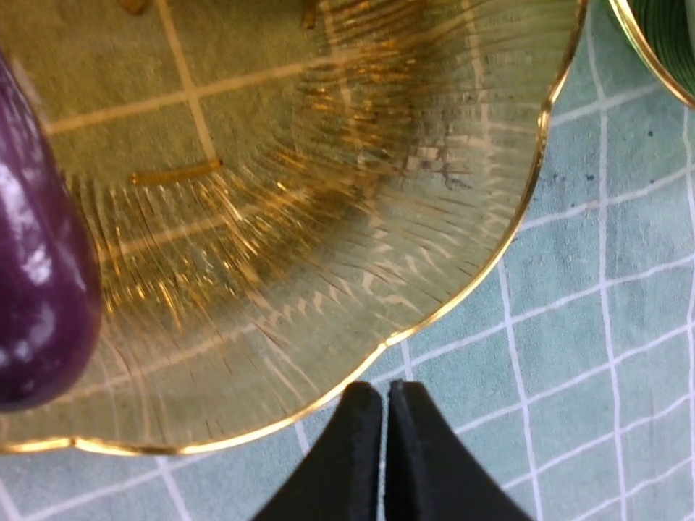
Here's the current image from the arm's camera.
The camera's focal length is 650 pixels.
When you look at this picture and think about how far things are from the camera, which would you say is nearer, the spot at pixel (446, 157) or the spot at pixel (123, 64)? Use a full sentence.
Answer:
For the spot at pixel (446, 157) versus the spot at pixel (123, 64), closer to the camera is the spot at pixel (123, 64).
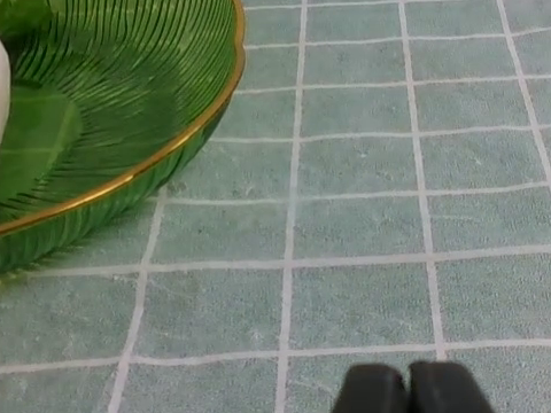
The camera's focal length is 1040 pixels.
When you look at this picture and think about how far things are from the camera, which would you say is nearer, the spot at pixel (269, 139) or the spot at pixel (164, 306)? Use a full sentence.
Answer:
For the spot at pixel (269, 139) versus the spot at pixel (164, 306), closer to the camera is the spot at pixel (164, 306).
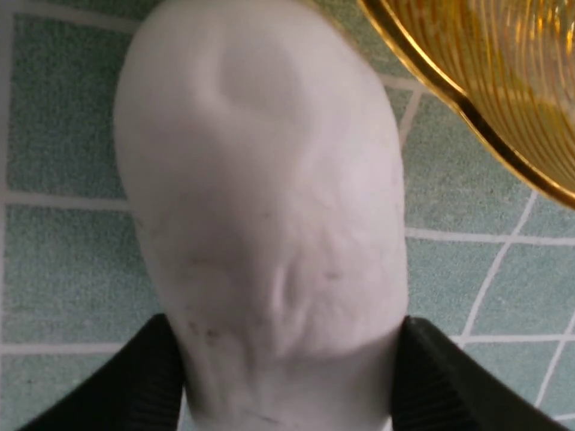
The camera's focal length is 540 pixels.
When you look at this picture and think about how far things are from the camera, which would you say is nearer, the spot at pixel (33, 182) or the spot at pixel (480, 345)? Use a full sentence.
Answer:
For the spot at pixel (33, 182) versus the spot at pixel (480, 345), closer to the camera is the spot at pixel (33, 182).
